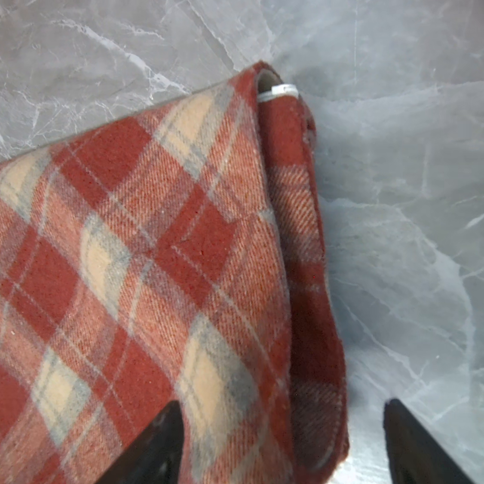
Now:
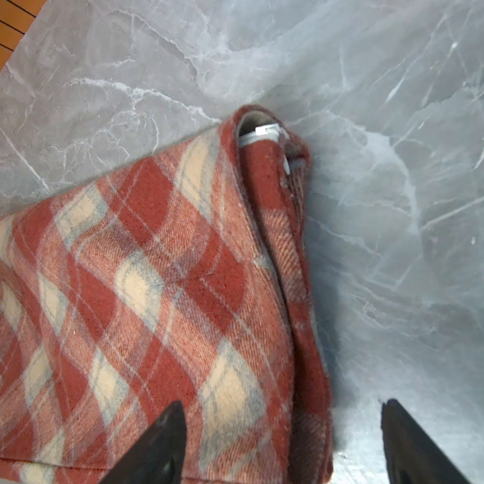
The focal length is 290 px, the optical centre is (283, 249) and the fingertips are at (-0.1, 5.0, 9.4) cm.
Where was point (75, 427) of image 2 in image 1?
[12, 455]
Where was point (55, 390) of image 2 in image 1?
out of view
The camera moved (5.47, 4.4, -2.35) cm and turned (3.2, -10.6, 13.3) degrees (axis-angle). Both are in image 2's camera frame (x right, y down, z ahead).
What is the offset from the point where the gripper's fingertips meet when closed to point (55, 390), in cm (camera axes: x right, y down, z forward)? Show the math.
Same point in image 1: out of view, so can't triangulate
Depth by eye ≈ 25.8 cm
Right of the camera ≈ -20.3 cm
Down from the camera ≈ 11.8 cm
From the fingertips = (right, down, depth) − fingertips = (-20.3, 11.8, 25.8) − (-0.1, 5.0, 9.4) = (-20.2, 6.8, 16.4) cm
Would closing now pinch that exact spot? no
